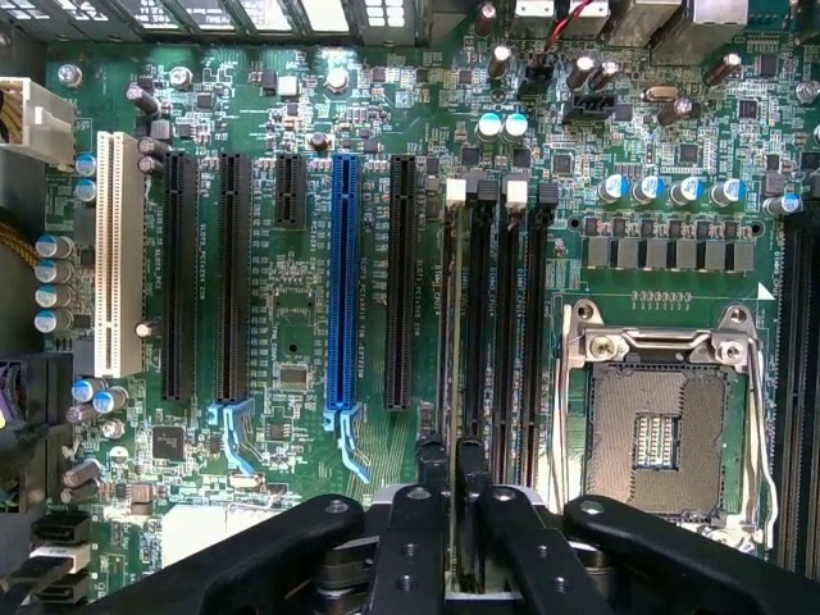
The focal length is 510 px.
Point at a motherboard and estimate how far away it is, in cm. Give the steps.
Position in the image: (340, 256)
Edge pixels: (36, 323), (781, 276)
Apparent size = √((781 - 36)² + (323 - 276)²) = 746 px
True size ≈ 27.1 cm
Depth = focal length · true size / apparent size = 510 · 27.1 / 746 = 18.5 cm
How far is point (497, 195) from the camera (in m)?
0.167
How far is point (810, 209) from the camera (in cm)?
17.2
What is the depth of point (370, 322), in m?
0.186
